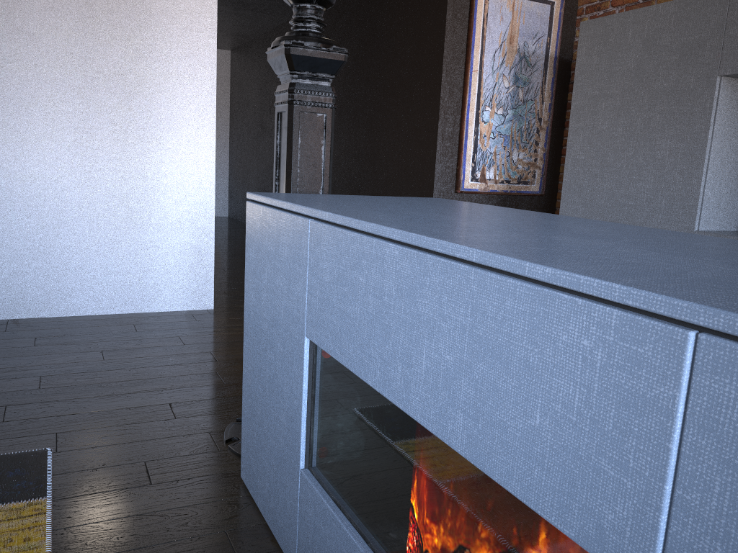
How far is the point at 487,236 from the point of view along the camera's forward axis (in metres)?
0.93

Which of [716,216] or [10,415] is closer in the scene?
[10,415]

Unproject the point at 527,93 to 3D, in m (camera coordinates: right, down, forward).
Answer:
(1.13, -1.33, 4.55)

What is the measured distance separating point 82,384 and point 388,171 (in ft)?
10.0

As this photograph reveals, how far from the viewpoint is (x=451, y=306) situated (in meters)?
0.84

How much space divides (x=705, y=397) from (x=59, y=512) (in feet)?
5.41

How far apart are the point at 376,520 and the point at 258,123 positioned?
7592mm

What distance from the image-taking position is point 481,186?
14.9 ft

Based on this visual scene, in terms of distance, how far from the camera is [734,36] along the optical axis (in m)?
2.87

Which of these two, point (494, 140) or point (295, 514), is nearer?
point (295, 514)

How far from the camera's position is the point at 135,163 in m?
3.56

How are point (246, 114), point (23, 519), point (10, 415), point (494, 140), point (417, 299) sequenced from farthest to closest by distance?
point (246, 114) > point (494, 140) > point (10, 415) > point (23, 519) > point (417, 299)

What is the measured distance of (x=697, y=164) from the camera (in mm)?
3056

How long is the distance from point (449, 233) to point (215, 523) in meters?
1.12

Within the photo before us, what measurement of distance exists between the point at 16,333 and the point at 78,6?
1.70 metres

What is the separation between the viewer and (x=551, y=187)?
4876mm

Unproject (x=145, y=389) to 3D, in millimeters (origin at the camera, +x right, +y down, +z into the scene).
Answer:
(-890, 432, 2543)

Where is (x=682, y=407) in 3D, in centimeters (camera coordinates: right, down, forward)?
(26, 11, 53)

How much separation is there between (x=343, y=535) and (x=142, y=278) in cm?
285

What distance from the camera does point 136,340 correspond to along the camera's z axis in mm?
3185

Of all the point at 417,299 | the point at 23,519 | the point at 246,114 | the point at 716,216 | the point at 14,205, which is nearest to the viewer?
the point at 417,299

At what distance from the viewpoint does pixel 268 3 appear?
249 inches

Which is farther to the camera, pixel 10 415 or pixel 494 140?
pixel 494 140
